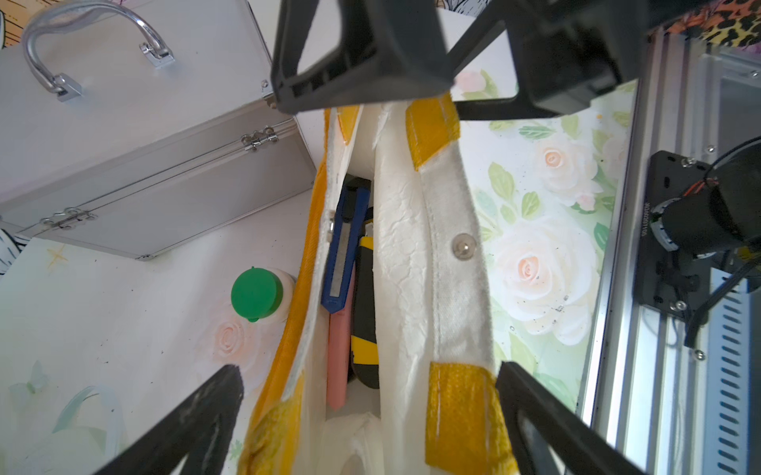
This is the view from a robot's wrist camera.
the green cap at (x=258, y=294), width
Use a full sentence.
Measured across, the green cap at (x=258, y=294) comes to 4.2 cm.
What's the distance to the green cap at (x=258, y=294) from the camera position? Use a full sentence.
The estimated depth of the green cap at (x=258, y=294) from the camera is 22.7 cm.
